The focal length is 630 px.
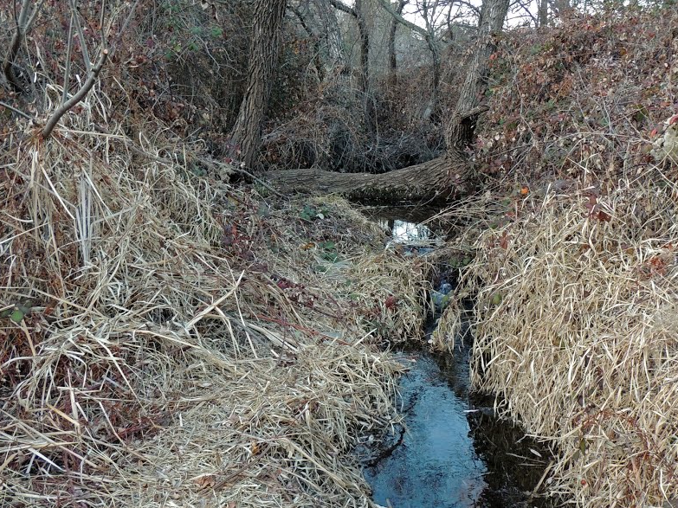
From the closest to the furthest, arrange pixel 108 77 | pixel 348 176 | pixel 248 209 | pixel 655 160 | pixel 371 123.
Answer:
pixel 655 160 < pixel 108 77 < pixel 248 209 < pixel 348 176 < pixel 371 123

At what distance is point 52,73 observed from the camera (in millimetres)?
4291

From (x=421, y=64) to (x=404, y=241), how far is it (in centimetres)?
664

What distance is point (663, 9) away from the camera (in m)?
6.29

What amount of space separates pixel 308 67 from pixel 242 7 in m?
1.35

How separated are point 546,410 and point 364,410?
1.05 metres

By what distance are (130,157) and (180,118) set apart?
93 centimetres

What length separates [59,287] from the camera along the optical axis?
336 centimetres

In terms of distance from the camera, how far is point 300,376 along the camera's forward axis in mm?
3632

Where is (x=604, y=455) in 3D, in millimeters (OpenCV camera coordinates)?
(1184, 898, 2745)

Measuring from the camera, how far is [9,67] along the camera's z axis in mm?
4092

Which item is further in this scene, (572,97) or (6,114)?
(572,97)

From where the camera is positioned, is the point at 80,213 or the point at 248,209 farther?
the point at 248,209

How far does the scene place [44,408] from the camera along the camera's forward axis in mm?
2898

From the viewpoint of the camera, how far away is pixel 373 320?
4.79 m

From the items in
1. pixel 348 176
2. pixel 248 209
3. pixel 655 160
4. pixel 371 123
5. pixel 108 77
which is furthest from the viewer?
pixel 371 123

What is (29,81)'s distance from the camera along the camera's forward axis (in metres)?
4.35

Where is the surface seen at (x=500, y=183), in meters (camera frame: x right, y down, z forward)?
(1.40, -0.61, 5.37)

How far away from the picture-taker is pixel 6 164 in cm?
349

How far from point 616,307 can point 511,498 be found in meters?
1.12

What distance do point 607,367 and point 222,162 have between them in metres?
3.69

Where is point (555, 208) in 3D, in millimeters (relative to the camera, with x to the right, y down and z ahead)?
(1410, -293, 4013)

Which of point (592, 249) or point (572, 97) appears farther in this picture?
point (572, 97)
